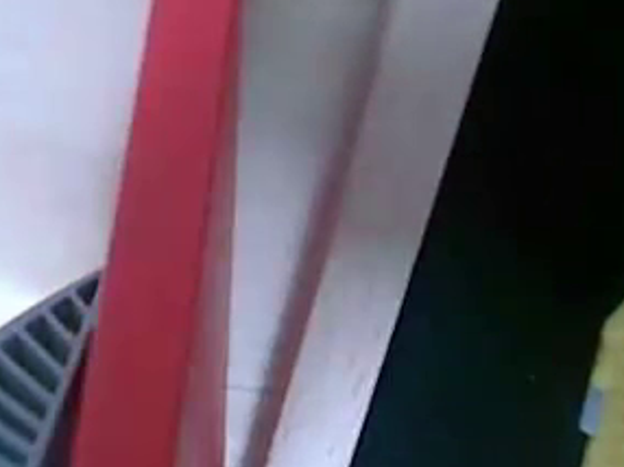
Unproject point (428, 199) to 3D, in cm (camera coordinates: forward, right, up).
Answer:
(11.4, 1.3, 0.4)

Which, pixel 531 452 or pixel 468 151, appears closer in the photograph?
pixel 468 151

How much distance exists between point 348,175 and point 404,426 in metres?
0.039

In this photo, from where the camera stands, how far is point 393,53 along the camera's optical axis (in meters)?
0.104

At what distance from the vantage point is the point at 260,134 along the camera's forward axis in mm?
112

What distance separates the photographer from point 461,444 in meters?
0.136

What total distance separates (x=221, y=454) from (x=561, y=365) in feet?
0.143

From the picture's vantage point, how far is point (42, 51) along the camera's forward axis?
105mm

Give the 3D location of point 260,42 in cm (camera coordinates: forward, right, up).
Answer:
(10.6, -0.5, 2.1)

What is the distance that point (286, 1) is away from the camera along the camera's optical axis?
0.342ft

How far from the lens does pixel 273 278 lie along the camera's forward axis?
0.121 metres

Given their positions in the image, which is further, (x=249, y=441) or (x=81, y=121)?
(x=249, y=441)

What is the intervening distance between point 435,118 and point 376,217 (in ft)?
0.044

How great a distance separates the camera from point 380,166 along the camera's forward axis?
111mm

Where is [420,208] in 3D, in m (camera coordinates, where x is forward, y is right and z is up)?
(0.114, 0.012, 0.003)

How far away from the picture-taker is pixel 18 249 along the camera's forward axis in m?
0.117

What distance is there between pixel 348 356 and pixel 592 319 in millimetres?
30

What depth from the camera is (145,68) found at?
95mm

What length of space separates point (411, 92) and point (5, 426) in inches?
2.11
